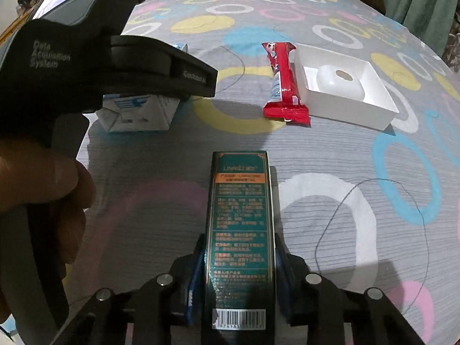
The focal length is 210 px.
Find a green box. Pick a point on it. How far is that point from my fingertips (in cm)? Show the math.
Where the fingertips would meet: pixel (241, 247), depth ≈ 12.9 cm
Green box: pixel (240, 244), depth ≈ 9.8 cm
Forward = object depth - fingertip depth = 9.8 - 12.9 = -3.1 cm
Right of the fingertips ≈ -0.1 cm
Down from the fingertips ≈ -1.1 cm
Straight-line distance = √(forward² + right² + down²) = √((-3.1)² + (-0.1)² + (-1.1)²) = 3.3 cm
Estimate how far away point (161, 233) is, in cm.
12.0
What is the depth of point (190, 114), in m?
0.166
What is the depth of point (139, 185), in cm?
13.5
